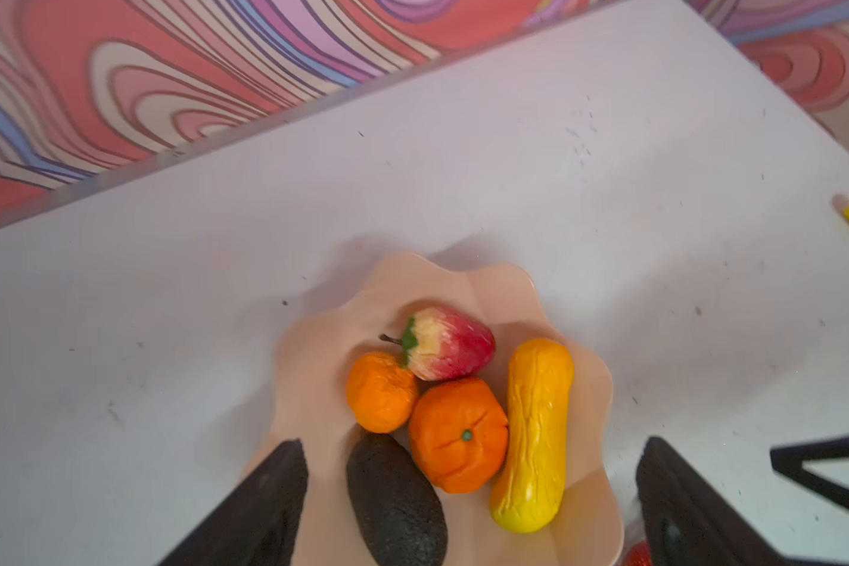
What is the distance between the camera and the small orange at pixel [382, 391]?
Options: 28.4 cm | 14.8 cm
28.4 cm
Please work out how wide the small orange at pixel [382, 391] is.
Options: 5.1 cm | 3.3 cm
5.1 cm
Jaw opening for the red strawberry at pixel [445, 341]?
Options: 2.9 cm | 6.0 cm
6.0 cm
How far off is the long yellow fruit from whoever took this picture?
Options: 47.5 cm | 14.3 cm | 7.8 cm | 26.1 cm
26.1 cm
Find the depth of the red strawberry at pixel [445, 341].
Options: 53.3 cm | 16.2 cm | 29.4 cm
29.4 cm
